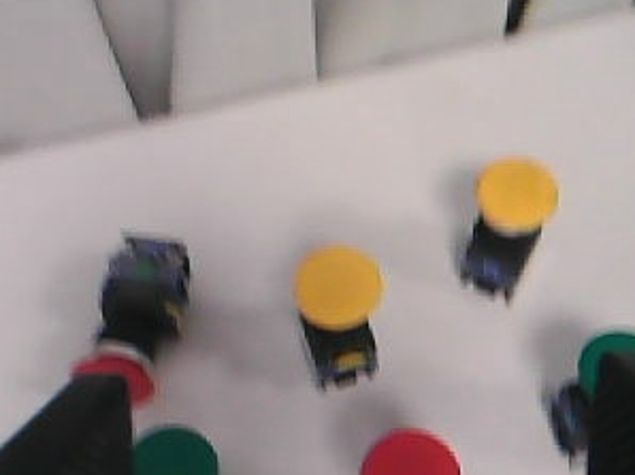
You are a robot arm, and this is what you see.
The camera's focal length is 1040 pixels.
width across the yellow button at (337,286)	37 millimetres
the yellow button at (337,286) distance from viewpoint	446 millimetres
